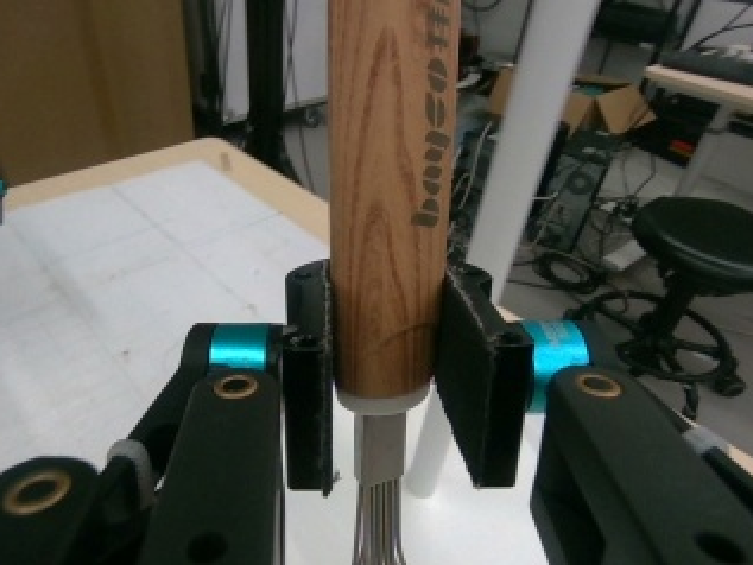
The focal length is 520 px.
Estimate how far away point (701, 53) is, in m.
1.435
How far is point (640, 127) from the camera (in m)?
2.458
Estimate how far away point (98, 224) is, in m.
0.590
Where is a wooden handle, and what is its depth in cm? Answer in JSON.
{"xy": [395, 36], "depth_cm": 8.3}
